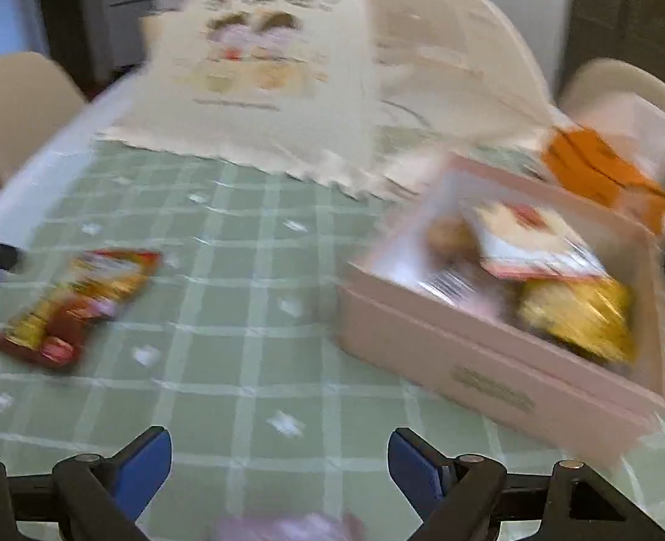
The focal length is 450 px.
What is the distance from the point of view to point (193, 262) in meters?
0.353

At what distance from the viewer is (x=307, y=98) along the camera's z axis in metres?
0.476

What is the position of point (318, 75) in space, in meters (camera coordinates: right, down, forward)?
(-0.011, -0.215, 0.470)

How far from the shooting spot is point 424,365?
0.258 m

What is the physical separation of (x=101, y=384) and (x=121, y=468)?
0.197 metres

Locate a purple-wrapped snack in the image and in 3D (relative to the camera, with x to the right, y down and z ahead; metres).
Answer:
[285,535], at (-0.020, 0.127, 0.193)

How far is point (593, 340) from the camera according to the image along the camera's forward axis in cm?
27.3

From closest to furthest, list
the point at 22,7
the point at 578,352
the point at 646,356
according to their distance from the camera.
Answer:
the point at 646,356 < the point at 578,352 < the point at 22,7

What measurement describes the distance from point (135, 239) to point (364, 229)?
0.200 metres

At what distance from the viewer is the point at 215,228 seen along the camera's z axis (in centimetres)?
39.1

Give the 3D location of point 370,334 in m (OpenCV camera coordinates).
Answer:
(0.022, 0.038, 0.268)

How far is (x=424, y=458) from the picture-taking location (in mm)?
102

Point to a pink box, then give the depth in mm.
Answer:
[506, 378], 231 mm

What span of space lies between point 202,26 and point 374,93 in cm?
25.4

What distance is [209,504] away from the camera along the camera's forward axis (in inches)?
7.96

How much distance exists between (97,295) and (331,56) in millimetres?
348

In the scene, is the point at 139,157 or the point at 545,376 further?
the point at 139,157

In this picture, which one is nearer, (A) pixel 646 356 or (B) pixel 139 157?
(A) pixel 646 356

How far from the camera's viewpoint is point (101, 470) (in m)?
0.080

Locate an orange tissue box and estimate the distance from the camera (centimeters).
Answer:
(604,170), 40.7 centimeters
